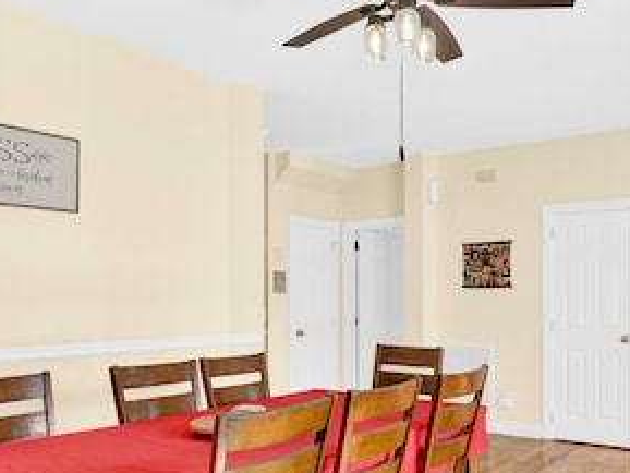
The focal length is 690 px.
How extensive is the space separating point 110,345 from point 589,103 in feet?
11.5

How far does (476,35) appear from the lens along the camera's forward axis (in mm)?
3728

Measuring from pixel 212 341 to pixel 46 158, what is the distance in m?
1.40

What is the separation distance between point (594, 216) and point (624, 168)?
44 centimetres

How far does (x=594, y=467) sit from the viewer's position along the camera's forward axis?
4609 millimetres

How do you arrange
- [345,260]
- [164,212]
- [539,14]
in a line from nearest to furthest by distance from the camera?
[539,14]
[164,212]
[345,260]

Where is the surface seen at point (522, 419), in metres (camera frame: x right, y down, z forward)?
(1.83, 1.61, 5.78)

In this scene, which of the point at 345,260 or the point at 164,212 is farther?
the point at 345,260

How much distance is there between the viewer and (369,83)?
4.59m

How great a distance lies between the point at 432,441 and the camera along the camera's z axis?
7.92 feet

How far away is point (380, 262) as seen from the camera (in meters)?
7.33

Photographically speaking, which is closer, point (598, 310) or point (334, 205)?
point (598, 310)

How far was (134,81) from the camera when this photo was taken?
409cm

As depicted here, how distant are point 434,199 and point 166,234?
3.00m

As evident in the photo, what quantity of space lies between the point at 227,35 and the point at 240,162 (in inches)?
36.2

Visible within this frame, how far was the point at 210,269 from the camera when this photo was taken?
4.40m

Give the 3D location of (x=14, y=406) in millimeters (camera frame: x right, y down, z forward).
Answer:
(-1384, 804, 3315)

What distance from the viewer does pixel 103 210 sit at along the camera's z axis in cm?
388

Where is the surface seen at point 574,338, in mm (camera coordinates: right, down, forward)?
(2191, 860, 5554)

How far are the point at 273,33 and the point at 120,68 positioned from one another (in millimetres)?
869

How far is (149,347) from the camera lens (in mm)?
3986

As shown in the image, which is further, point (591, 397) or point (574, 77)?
point (591, 397)

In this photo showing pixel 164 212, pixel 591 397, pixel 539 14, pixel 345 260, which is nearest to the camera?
pixel 539 14
